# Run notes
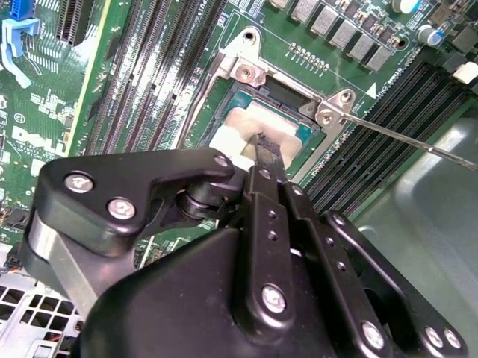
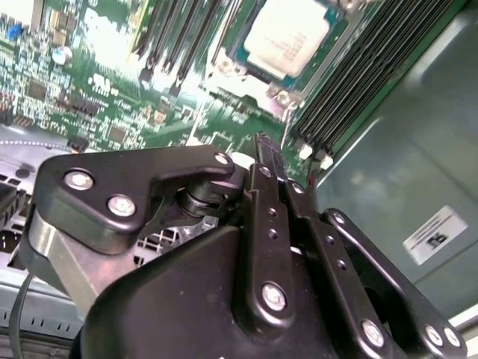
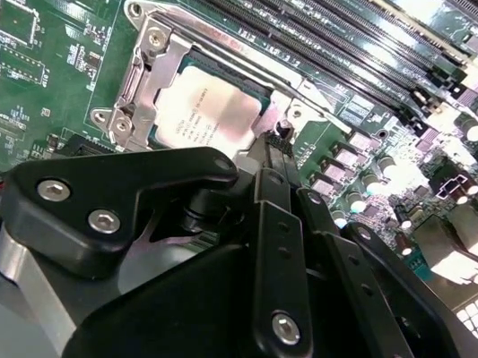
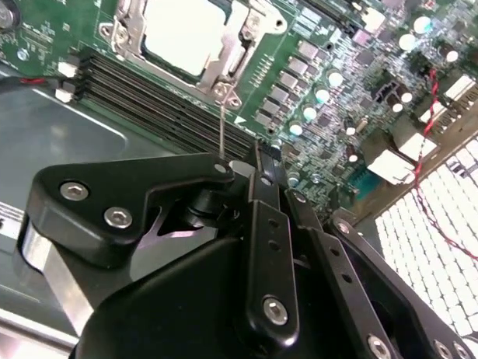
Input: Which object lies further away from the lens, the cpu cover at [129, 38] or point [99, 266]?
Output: The cpu cover at [129, 38]
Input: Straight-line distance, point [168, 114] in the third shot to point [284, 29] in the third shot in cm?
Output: 6.3 cm
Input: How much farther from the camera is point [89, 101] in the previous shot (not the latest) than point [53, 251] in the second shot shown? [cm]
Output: 9.9 cm
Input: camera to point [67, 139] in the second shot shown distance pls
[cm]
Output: 23.8 cm
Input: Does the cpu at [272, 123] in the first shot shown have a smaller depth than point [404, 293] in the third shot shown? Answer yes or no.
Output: No
